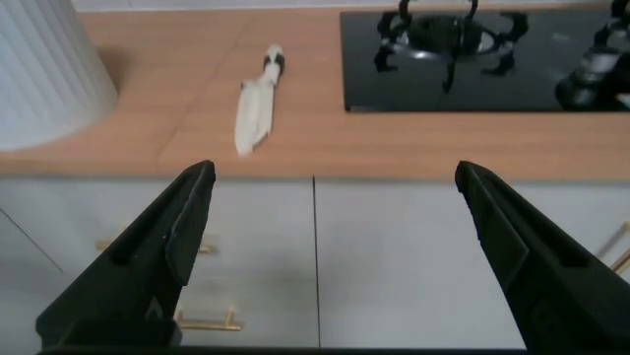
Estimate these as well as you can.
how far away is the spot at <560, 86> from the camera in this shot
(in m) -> 0.414
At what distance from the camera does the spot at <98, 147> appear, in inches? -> 13.9
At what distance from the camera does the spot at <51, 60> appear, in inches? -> 13.1
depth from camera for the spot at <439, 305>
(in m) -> 0.517
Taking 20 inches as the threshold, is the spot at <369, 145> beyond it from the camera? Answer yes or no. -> No
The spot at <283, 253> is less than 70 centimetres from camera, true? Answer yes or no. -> Yes
